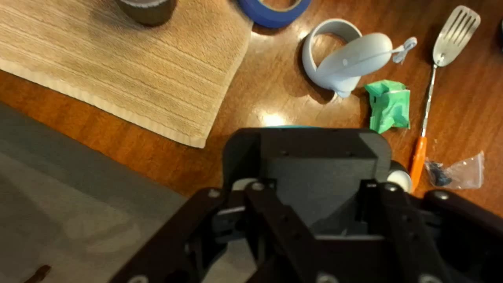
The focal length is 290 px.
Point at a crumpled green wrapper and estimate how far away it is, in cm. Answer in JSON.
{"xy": [389, 104], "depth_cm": 40.0}
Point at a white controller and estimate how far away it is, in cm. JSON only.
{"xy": [355, 59], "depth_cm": 32.8}
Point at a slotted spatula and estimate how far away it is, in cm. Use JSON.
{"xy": [419, 153], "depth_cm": 44.4}
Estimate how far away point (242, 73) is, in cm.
39.2
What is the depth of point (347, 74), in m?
0.354
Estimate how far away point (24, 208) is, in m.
1.009
